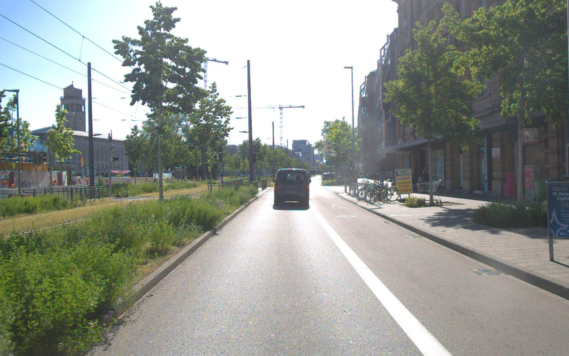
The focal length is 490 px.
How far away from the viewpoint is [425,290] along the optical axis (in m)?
6.87

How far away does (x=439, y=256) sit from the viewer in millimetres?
9486

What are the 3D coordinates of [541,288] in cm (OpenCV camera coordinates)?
(363, 148, 687)

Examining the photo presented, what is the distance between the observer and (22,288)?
3.91 meters

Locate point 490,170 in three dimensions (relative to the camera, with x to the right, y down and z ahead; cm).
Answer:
(1119, -40, 2640)

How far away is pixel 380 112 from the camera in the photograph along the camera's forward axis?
77322 millimetres

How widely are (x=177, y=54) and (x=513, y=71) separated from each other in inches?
355

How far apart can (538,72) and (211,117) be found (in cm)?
1502

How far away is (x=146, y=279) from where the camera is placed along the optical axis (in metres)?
6.60

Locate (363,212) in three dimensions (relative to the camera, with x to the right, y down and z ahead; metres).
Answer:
(3.26, 1.33, 19.96)

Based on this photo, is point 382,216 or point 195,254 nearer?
point 195,254

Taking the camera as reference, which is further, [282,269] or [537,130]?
[537,130]

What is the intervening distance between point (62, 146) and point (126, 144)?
25.4 feet

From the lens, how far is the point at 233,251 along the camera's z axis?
9.79 metres

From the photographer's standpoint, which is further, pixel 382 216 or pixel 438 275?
pixel 382 216

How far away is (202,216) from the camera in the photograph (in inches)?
507

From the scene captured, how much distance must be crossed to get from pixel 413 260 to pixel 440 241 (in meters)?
2.94

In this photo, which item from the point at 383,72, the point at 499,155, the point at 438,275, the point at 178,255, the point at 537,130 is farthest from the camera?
the point at 383,72

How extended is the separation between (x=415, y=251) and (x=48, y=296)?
7.79 meters

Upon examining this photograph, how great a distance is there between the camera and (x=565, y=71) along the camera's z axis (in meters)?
12.7

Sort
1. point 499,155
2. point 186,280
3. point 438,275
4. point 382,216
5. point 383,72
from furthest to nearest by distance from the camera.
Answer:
point 383,72
point 499,155
point 382,216
point 438,275
point 186,280

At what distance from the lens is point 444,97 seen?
1979 centimetres

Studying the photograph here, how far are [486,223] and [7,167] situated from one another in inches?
1761
